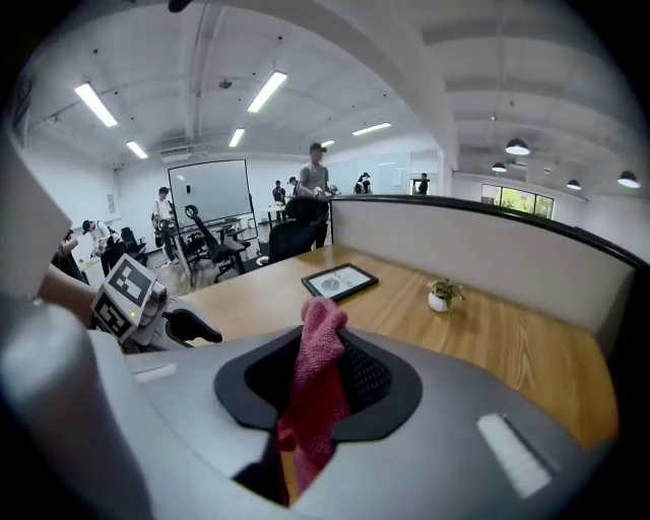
the spot at <440, 312> depth (from camera) (m): 0.3
the spot at <282, 159> or the spot at <293, 306> farther away: spot at <282, 159>
the spot at <409, 177> z distance from camera (m): 3.8
farther of the spot at <247, 154> and the spot at <195, 267>: spot at <247, 154>
true distance the spot at <293, 306> to the spot at <282, 159> (m): 5.7
